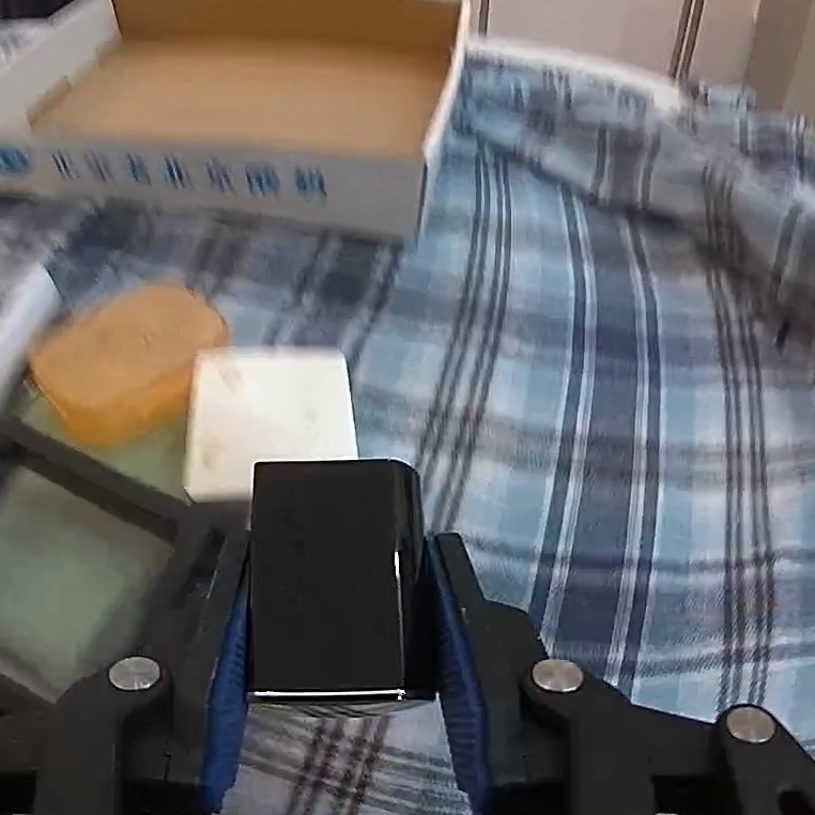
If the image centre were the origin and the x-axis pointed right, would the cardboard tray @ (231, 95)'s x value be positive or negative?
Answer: Negative
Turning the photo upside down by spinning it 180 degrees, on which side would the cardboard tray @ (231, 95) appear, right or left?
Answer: Right
